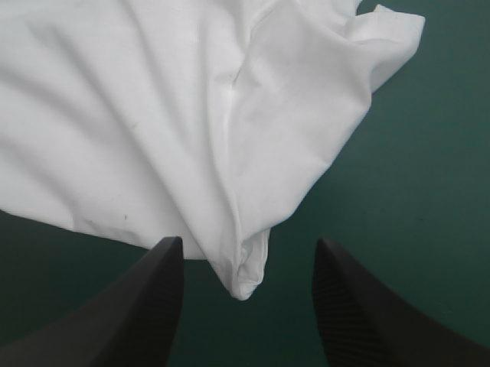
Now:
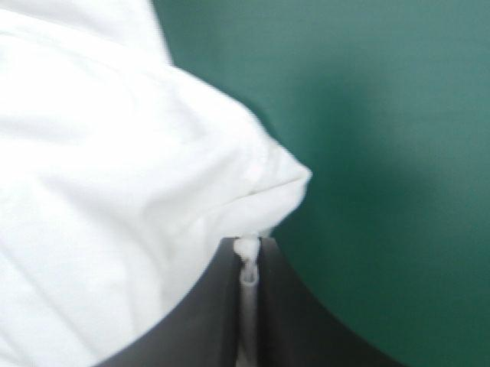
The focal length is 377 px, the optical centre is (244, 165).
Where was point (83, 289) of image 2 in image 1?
[177, 38]
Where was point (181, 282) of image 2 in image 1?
[259, 43]
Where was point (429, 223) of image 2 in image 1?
[438, 34]
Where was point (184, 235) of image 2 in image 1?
[269, 11]
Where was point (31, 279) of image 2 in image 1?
[136, 22]
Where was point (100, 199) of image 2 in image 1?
out of view
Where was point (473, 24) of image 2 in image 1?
out of view
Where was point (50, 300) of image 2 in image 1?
[147, 43]
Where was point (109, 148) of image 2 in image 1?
out of view
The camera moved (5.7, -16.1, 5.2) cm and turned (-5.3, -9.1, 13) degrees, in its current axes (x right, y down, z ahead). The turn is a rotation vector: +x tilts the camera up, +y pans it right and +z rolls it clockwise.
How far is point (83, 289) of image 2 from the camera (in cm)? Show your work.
Same point in image 1: (177, 38)
Lens distortion: small
Corrected for the turn = (177, 38) rotated by (5.3, 9.1, -13) degrees = (205, 13)
Shift in y = 13 - 289 = -276 px
Pixels from centre = 13 - 165 = -152 px
Depth = (focal length * move down - pixels from centre * move ahead) / shift = (377 * (-16.1) - (-152) * 5.2) / (-276) = (-6069.7 - (-790.4)) / (-276) = -5279.3 / (-276) = 19.1 cm
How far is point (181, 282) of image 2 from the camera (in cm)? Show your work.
Same point in image 1: (259, 43)
Lens distortion: small
Corrected for the turn = (259, 43) rotated by (5.3, 9.1, -13) degrees = (287, -6)
Shift in y = -6 - 282 = -288 px
Pixels from centre = -6 - 165 = -171 px
Depth = (focal length * move down - pixels from centre * move ahead) / shift = (377 * (-16.1) - (-171) * 5.2) / (-288) = (-6069.7 - (-889.2)) / (-288) = -5180.5 / (-288) = 18.0 cm
